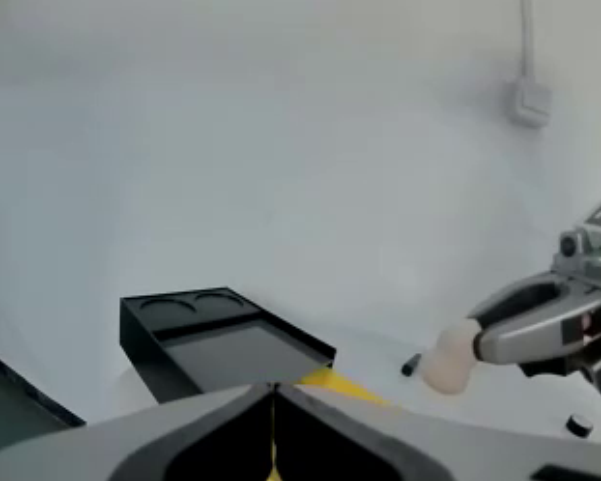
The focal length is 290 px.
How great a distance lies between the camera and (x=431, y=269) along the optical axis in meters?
0.620

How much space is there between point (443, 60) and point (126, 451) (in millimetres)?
781

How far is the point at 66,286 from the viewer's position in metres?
0.774

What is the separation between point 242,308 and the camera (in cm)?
46.4

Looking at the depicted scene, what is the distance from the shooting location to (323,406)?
85 millimetres

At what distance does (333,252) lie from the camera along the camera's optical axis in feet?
2.125

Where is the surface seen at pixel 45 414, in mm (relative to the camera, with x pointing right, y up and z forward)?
(-1043, -734, 838)

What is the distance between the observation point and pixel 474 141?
0.582 metres

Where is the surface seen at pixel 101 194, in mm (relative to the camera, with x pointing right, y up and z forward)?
(-568, 136, 723)

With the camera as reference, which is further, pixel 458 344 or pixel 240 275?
pixel 240 275

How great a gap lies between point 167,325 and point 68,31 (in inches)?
43.63

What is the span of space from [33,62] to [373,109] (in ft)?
4.002

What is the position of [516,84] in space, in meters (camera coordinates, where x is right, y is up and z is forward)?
(0.481, 0.340, 0.528)

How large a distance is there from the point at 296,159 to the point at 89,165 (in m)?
0.617

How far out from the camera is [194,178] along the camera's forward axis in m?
0.679

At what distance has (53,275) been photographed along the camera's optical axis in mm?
780

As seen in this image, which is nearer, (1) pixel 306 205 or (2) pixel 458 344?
(2) pixel 458 344

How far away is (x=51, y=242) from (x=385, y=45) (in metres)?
1.129

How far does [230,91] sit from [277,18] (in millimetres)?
220

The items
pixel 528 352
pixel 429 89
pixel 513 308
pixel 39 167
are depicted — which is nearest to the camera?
pixel 528 352

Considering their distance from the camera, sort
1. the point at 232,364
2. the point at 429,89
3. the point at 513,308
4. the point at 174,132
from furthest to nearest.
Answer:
the point at 174,132
the point at 429,89
the point at 232,364
the point at 513,308

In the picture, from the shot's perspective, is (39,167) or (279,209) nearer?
(279,209)

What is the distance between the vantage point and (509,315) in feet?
0.754
